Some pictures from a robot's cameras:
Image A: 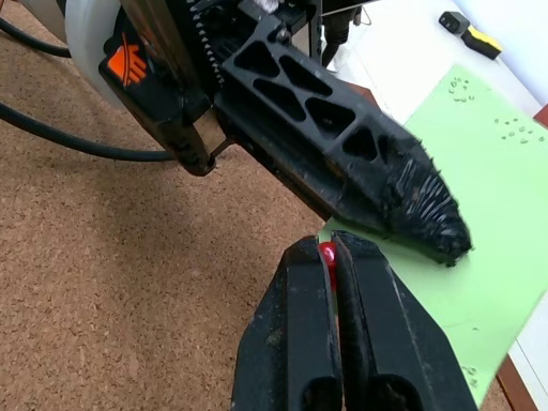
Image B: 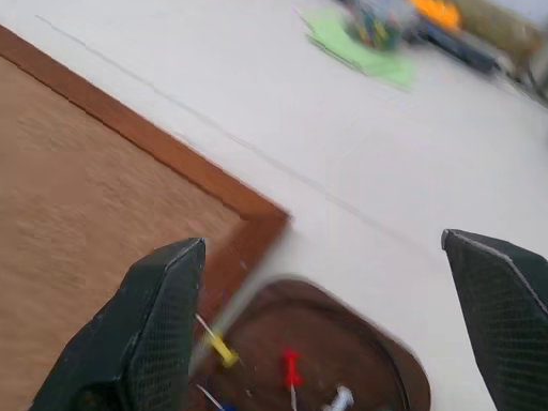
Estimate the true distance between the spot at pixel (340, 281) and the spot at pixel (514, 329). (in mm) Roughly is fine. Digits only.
134
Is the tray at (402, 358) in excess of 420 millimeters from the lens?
No.
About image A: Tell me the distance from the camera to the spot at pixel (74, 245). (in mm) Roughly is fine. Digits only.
162
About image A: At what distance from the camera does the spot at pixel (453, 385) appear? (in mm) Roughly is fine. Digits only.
58
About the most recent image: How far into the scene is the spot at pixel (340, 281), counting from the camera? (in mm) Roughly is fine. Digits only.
203
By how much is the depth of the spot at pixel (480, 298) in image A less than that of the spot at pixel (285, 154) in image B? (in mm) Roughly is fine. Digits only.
155
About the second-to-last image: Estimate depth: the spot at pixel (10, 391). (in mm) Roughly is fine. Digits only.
126
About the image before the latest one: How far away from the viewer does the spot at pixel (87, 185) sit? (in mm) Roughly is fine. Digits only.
182
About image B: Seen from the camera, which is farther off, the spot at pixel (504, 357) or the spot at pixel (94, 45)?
spot at pixel (94, 45)
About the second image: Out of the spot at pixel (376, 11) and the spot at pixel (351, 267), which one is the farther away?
spot at pixel (376, 11)
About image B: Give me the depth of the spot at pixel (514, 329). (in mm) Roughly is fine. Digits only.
71
